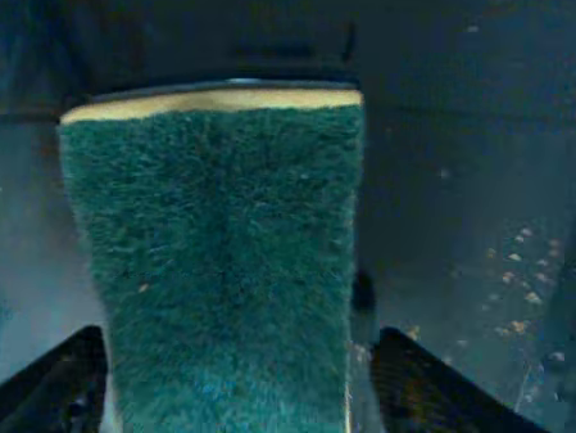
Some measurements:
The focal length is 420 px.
Tool tip up/down in camera frame to the green scrubbing sponge at pixel <216, 266>: up
